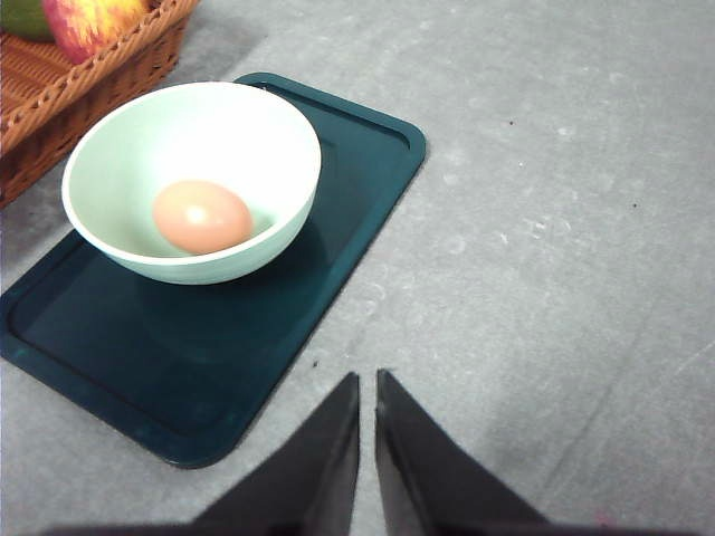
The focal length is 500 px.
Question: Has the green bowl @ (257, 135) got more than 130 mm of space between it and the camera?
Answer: Yep.

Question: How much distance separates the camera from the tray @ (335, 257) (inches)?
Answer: 12 in.

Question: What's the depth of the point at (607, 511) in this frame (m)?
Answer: 0.24 m.

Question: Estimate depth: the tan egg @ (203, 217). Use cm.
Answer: 27 cm.

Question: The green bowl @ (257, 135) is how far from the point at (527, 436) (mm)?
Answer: 227 mm.

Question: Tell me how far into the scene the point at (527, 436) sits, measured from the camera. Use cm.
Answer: 26 cm.

